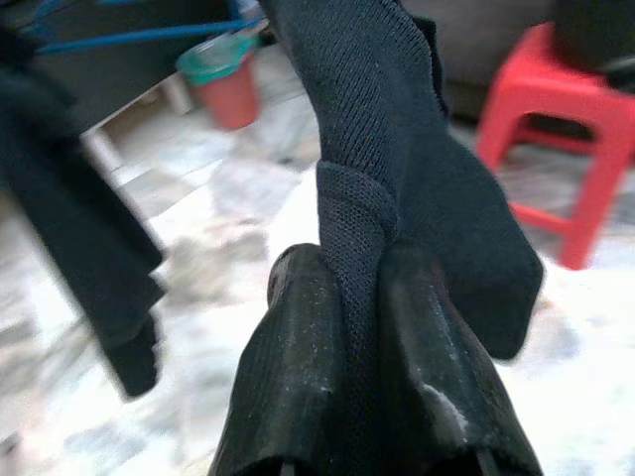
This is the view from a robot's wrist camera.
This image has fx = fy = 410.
Under 40 cm from the camera, point (226, 292)? Answer yes or no. Answer: no
What distance separates point (430, 322) from point (5, 447)? Measure in centimetres. A rough figure will do. Answer: 115
What's the distance from my viewpoint to point (346, 295)? Measure in centimetres. A rough figure will do. Answer: 8
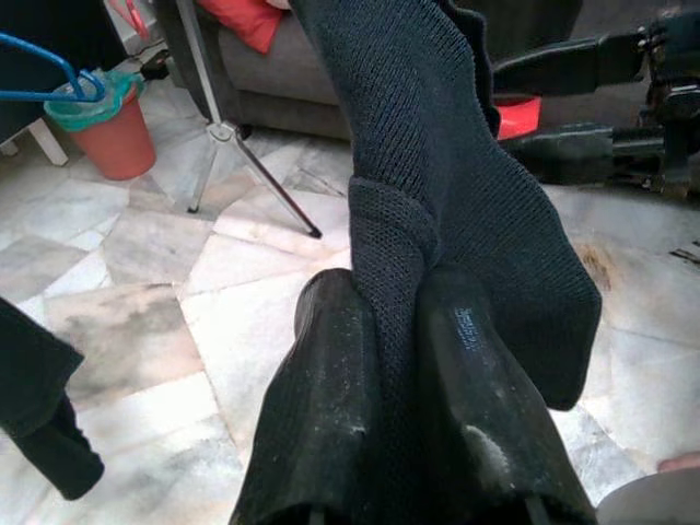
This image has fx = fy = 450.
Under 210 cm from the camera, point (270, 185)? Answer yes or no. Answer: yes
What distance separates point (217, 442) from point (579, 55)? Measure in centimetres. A rough figure will do. Answer: 90
What's the distance from my viewpoint to point (388, 143)? Measure in centimetres. A rough figure will do. Answer: 8
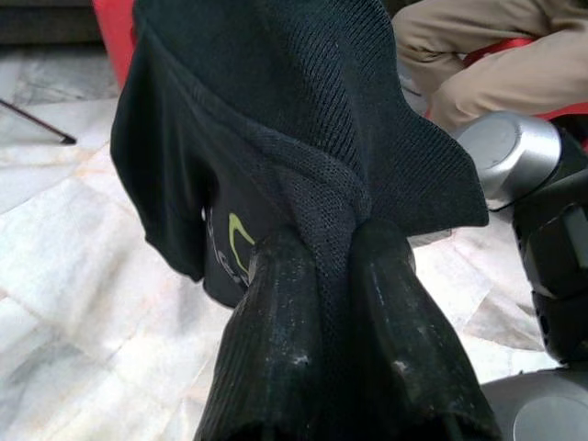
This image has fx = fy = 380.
Under 50 cm from the camera, point (28, 328)? Answer yes or no. Answer: no
What distance separates point (28, 328) from point (569, 162)? Measure in centimetres. A rough figure will do. Answer: 103
What's the distance from my viewpoint to point (312, 23)? Measure in centimetres. A rough figure will do. Answer: 9
